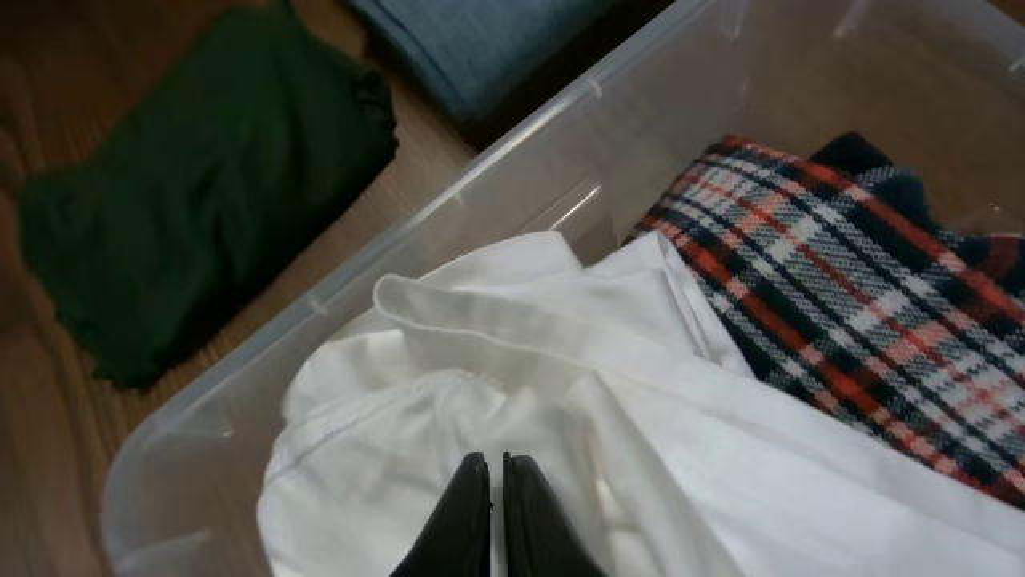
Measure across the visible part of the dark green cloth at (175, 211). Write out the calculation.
Actual span ≈ 22.9 cm
Edges: (56, 314), (352, 59)
Span in the image = √((352 - 56)² + (314 - 59)²) = 391 px
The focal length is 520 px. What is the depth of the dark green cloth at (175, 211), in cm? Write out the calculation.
Distance = focal length · actual span / span in the image = 520 · 22.9 / 391 = 30.5 cm
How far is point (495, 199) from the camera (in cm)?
16.1
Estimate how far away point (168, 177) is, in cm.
29.4
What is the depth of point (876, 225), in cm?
13.8
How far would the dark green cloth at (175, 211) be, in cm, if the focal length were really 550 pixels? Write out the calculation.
Distance = focal length · actual span / span in the image = 550 · 22.9 / 391 = 32.2 cm
